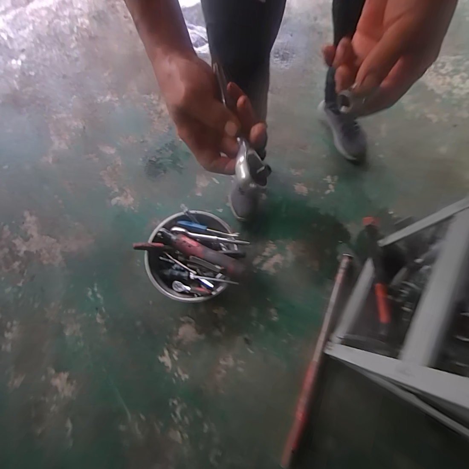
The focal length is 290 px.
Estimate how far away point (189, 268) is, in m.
0.802
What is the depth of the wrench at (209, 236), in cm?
86.5
